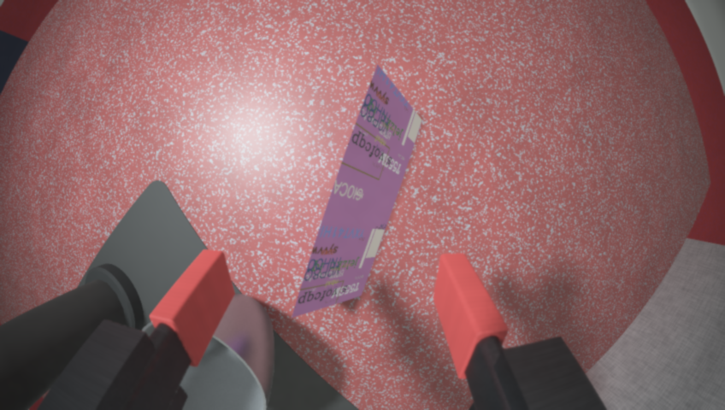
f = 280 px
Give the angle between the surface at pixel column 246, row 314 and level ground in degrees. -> about 79 deg
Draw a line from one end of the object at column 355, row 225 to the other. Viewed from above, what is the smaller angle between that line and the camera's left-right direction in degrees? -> about 71 deg
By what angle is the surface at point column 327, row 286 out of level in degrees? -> about 57 deg
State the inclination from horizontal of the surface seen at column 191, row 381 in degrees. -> about 82 deg
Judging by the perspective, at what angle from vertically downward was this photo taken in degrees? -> about 5 deg
